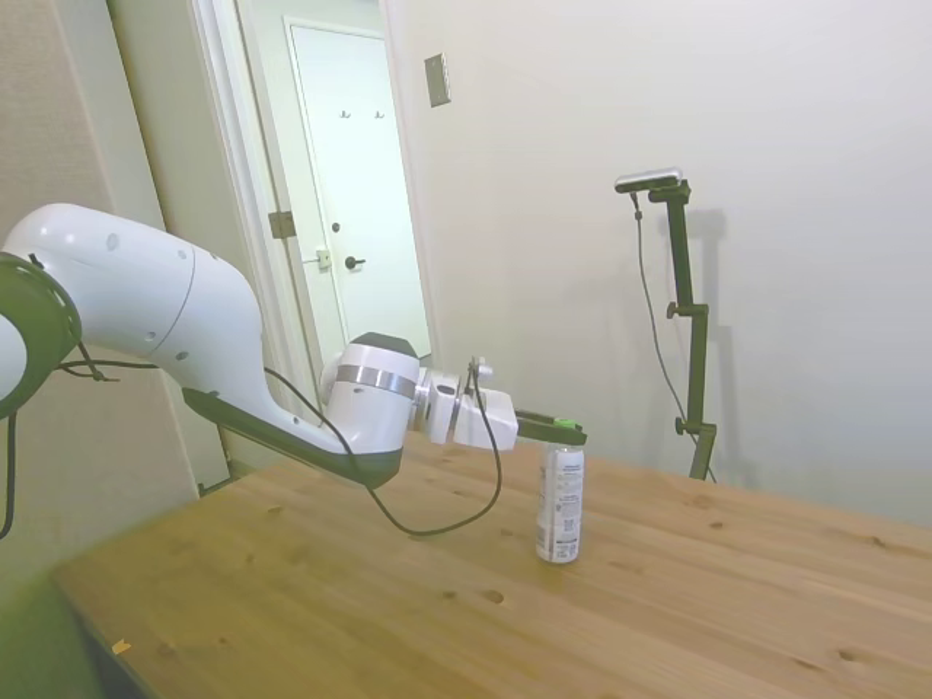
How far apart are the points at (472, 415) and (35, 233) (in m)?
0.45
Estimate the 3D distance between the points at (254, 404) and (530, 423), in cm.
35.2
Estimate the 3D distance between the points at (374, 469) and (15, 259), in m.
0.37
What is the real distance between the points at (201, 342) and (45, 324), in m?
0.12
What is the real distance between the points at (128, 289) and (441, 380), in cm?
38.6
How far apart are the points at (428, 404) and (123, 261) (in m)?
0.39
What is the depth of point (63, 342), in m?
0.40
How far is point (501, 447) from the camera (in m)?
0.68
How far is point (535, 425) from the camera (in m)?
0.74
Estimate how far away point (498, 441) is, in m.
0.68
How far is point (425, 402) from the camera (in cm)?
73.3
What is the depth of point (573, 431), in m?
0.75
